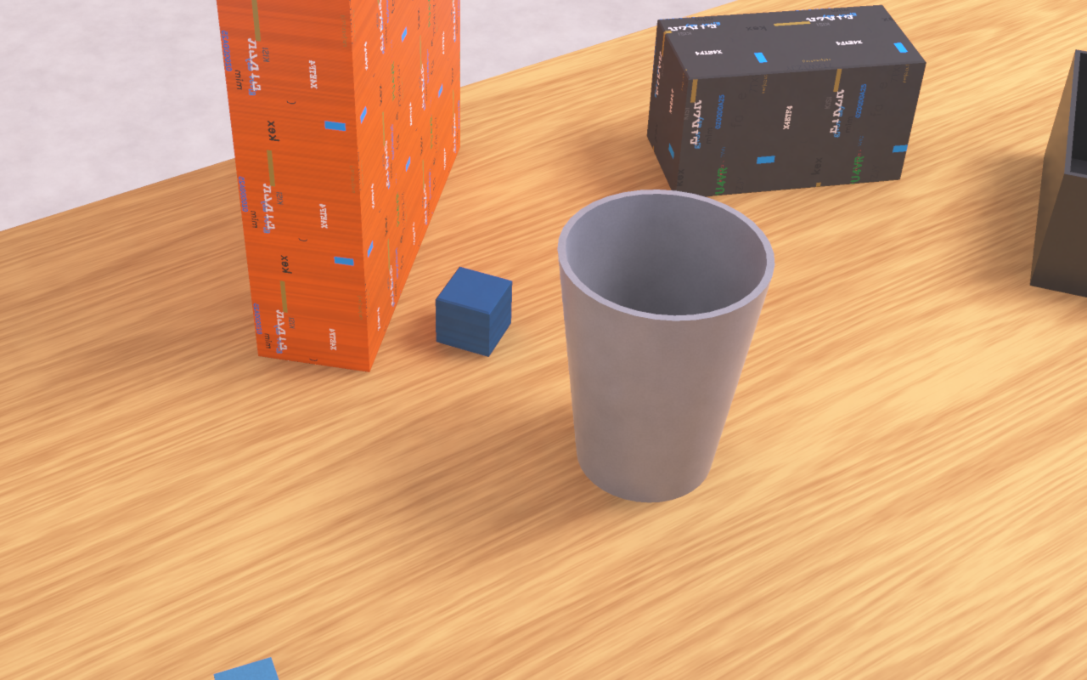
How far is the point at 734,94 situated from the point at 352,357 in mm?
240

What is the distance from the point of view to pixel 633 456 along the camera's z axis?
605 mm

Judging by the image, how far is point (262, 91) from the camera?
593mm

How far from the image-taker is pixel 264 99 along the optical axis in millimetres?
595

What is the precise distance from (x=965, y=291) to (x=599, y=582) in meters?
0.268

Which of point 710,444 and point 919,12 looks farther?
point 919,12

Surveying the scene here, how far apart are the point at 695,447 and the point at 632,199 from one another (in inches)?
4.07

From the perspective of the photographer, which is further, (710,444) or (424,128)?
(424,128)

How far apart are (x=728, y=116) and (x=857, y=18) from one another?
3.91 inches

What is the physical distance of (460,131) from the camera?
0.838m

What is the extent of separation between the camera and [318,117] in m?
0.597

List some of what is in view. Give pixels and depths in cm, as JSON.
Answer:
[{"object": "cup", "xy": [651, 362], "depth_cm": 56.3}]

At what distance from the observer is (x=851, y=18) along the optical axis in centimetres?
80.0

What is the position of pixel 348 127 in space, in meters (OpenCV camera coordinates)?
(-0.078, -0.085, 0.597)

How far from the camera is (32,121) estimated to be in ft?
8.158

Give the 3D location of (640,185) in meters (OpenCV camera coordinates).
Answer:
(0.052, -0.083, 0.803)

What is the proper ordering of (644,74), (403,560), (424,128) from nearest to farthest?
1. (403,560)
2. (424,128)
3. (644,74)

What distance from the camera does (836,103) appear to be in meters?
0.774
